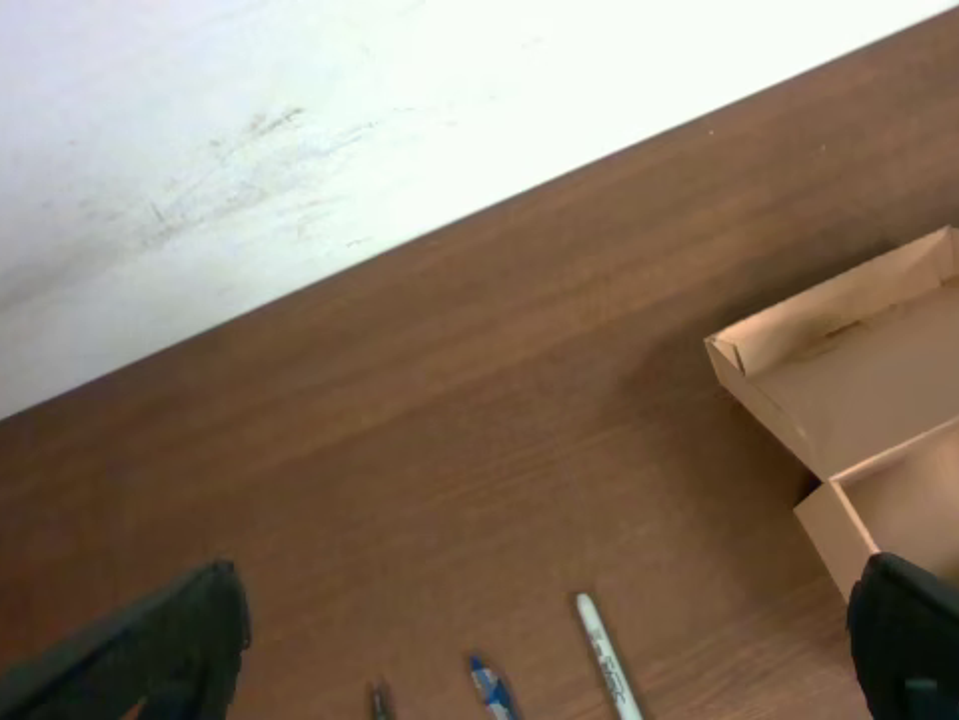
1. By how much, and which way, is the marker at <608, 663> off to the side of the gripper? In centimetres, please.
Right 3.5cm.
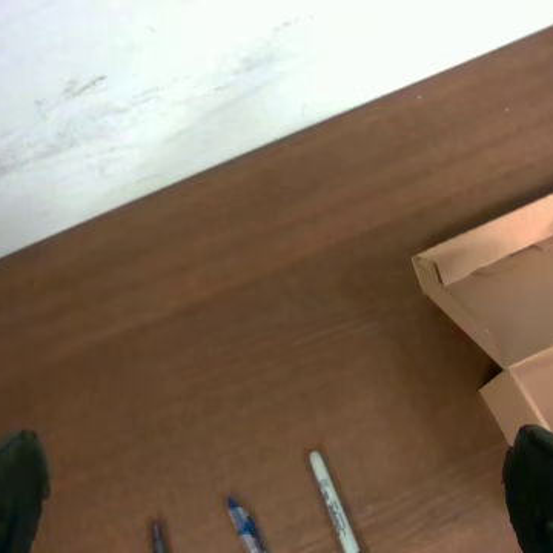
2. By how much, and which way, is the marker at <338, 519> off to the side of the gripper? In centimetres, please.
Right 4.9cm.
